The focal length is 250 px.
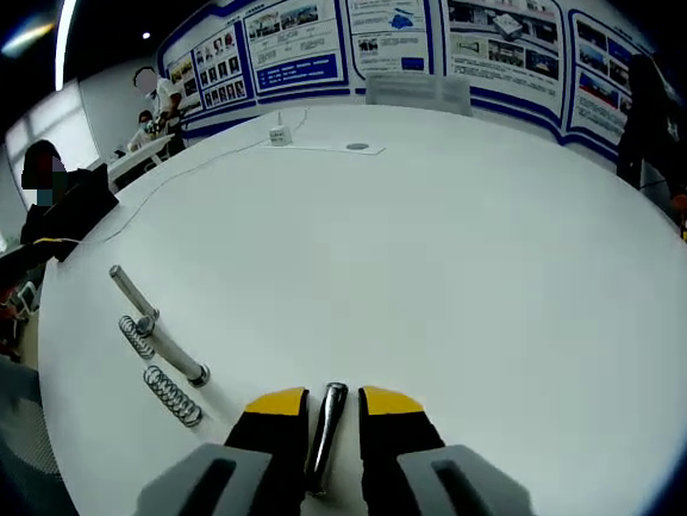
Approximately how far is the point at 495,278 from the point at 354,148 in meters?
0.33

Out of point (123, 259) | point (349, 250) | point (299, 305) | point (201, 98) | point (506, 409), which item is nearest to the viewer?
point (506, 409)

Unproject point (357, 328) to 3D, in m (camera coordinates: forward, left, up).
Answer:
(0.149, -0.009, -0.043)

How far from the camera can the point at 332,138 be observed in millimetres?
470

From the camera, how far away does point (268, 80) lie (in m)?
2.14

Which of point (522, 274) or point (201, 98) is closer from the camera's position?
point (522, 274)

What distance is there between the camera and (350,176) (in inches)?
12.41

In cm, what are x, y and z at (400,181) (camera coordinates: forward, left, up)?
(29.6, -7.1, 9.5)

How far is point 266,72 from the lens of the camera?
207.0 centimetres

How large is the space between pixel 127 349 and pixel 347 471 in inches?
7.45

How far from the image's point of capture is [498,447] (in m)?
0.08

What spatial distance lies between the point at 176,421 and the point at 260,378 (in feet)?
0.21

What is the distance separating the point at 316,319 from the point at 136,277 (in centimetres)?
21.9

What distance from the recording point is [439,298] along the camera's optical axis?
0.524ft

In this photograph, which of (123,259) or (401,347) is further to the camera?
(123,259)

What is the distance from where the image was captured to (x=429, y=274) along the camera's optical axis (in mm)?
177

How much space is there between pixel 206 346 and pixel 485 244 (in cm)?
23.6

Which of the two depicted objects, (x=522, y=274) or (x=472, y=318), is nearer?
(x=472, y=318)

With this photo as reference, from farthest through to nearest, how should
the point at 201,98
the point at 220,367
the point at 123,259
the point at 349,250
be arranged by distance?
the point at 201,98 > the point at 123,259 > the point at 349,250 > the point at 220,367

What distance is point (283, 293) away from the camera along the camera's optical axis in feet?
0.57

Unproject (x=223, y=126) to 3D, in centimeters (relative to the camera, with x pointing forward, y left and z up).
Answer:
(293.2, 169.2, 190.1)

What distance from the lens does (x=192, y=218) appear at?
0.922ft

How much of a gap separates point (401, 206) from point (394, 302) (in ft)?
0.40
